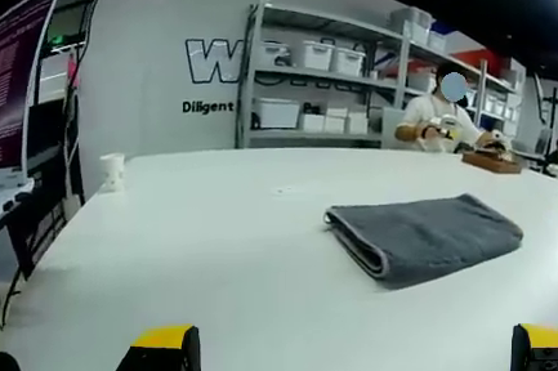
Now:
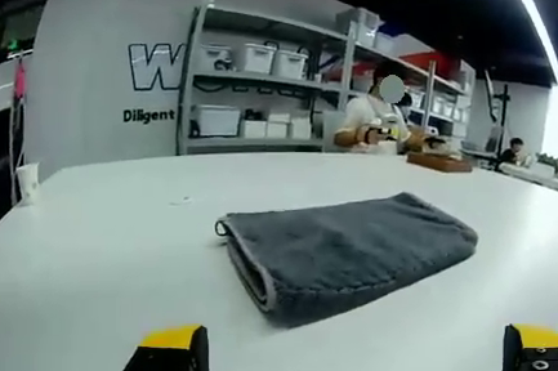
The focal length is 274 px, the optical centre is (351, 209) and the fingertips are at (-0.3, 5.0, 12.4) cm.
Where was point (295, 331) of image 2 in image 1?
[396, 293]
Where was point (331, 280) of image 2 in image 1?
[422, 257]
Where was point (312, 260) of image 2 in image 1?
[407, 243]
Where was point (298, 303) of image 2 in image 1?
[403, 272]
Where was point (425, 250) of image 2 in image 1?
[484, 241]
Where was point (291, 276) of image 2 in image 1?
[396, 253]
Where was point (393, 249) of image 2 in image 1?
[461, 238]
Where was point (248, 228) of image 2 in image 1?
[354, 218]
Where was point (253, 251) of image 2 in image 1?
[364, 236]
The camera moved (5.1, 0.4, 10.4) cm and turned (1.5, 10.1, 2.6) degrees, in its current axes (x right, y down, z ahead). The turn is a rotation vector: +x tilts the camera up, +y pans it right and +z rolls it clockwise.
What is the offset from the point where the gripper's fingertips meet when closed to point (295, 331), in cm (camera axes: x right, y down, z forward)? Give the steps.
Match in image 1: (396, 293)
Lens distortion: too large to triangulate
Depth by eye ~ 20.4 cm
Right of the camera ~ -4.5 cm
Down from the camera ~ 10.0 cm
Offset = (right, down, depth) - fingertips = (-4.5, 10.0, 20.4) - (-0.3, 5.0, 12.4) = (-4.2, 5.0, 8.0) cm
Between the fingers? no
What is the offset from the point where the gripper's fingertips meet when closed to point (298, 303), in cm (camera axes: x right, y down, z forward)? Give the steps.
Match in image 1: (403, 272)
Lens distortion: too large to triangulate
Depth by eye ~ 21.0 cm
Right of the camera ~ -4.3 cm
Down from the camera ~ 7.6 cm
Offset = (right, down, depth) - fingertips = (-4.3, 7.6, 21.0) - (-0.3, 5.0, 12.4) = (-4.0, 2.6, 8.6) cm
Between the fingers? no
